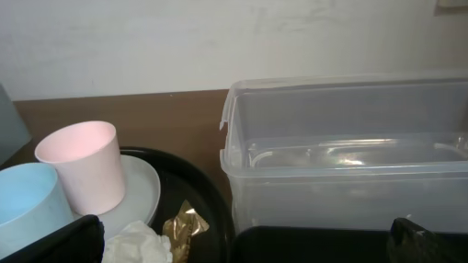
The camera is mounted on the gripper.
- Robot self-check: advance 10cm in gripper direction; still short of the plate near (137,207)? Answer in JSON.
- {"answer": true}
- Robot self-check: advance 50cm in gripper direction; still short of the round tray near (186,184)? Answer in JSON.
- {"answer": false}
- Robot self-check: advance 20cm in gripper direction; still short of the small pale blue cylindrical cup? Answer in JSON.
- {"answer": false}
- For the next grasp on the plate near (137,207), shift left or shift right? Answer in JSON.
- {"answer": "left"}
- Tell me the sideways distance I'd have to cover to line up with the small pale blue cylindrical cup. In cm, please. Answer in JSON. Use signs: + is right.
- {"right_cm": -20.9}
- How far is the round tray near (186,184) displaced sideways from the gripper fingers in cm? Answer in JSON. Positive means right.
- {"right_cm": -7.0}
